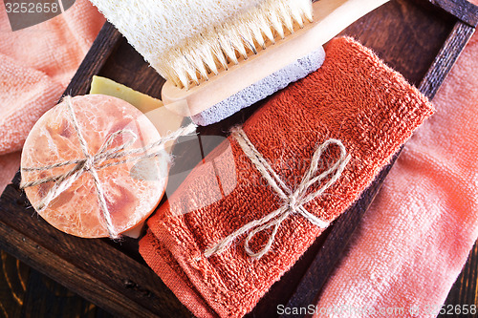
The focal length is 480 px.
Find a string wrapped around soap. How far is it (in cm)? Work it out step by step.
Pixel: (96, 163)
Opposite edges: (21, 184), (193, 131)
Size in the image = √((193 − 21)² + (184 − 131)²) = 180 px
Physical size ≈ 9.1 cm
Depth = focal length × physical size ÷ size in the image = 480 × 9.1 ÷ 180 = 24.3 cm
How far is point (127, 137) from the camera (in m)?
0.247
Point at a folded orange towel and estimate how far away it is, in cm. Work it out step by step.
Pixel: (289, 153)
Opposite edges: (171, 287), (395, 73)
Size in the image = √((395 − 171)² + (287 − 73)²) = 310 px
Physical size ≈ 16.7 cm
Depth = focal length × physical size ÷ size in the image = 480 × 16.7 ÷ 310 = 25.9 cm
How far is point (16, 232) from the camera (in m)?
0.298
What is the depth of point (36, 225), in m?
0.298
